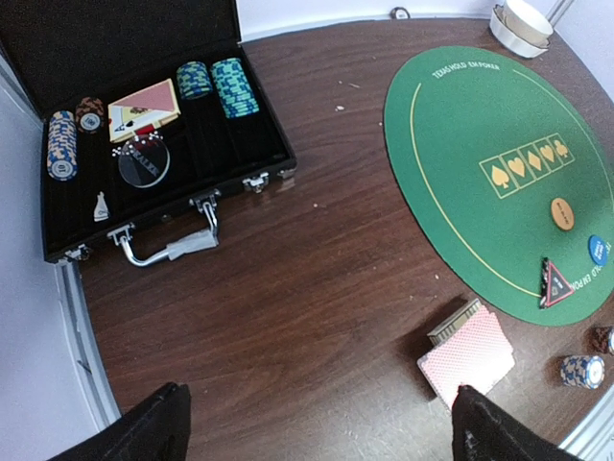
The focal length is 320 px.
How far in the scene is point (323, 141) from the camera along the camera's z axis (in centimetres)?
36.9

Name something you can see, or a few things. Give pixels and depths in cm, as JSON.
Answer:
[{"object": "bench", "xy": [317, 288], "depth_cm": 31.7}]

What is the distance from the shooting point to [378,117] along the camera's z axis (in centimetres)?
38.9

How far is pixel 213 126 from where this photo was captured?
0.351m

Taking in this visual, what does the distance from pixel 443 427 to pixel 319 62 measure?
1.588 feet

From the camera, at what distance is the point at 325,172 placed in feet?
1.170

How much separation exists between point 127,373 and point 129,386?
0.046ft

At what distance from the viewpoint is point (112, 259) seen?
0.994 feet

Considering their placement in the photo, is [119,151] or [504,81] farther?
[504,81]

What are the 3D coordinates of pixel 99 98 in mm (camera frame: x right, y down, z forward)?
(-284, -186, 331)

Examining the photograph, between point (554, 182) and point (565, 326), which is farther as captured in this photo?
point (554, 182)

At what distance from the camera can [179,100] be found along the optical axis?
0.352m

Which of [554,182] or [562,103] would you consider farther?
[562,103]

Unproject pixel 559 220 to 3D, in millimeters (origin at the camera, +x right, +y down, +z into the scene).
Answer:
(349, -28, 370)

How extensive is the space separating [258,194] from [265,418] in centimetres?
22.9

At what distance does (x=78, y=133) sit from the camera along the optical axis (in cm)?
32.9

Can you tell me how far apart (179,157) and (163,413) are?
0.312m

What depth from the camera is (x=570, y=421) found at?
28.9 centimetres
